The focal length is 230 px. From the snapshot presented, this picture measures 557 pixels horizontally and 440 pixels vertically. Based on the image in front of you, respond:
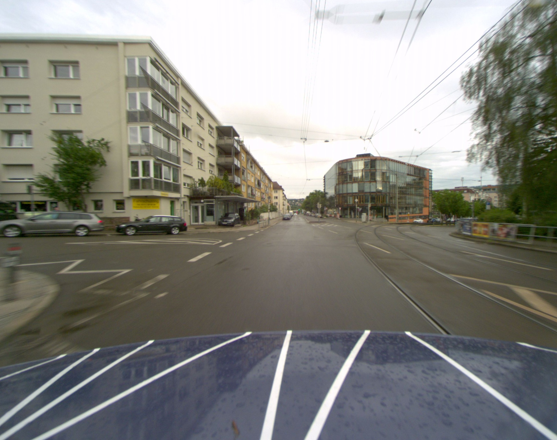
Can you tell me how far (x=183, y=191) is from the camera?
24131 millimetres

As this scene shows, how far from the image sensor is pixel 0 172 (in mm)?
19615

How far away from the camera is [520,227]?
43.3ft

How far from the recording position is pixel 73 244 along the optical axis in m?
11.4

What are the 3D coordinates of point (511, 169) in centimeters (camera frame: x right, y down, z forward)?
(1450, -314, 1351)

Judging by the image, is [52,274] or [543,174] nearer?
[52,274]

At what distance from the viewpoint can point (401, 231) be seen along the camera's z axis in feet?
62.7

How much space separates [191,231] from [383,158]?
58.1m

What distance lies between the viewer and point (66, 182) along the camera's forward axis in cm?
1722

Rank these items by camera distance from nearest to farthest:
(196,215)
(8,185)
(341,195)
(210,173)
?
(8,185) → (196,215) → (210,173) → (341,195)

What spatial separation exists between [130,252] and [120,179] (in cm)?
1267

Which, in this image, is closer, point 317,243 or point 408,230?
point 317,243

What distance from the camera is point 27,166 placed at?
65.1 feet

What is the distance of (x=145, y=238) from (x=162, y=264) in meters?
8.40

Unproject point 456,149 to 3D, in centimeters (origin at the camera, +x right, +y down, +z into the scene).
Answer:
(1128, -445, 1394)

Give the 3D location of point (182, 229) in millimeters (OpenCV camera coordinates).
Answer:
(-7171, 698, 17868)

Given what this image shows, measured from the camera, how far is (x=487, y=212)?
687 inches

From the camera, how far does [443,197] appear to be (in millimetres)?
40173

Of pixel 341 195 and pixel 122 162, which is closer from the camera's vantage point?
pixel 122 162

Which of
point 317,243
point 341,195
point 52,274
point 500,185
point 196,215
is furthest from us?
point 341,195

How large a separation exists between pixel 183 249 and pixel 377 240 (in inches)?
382

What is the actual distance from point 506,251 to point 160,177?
86.5 ft

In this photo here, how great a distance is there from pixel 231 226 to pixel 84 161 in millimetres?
13273
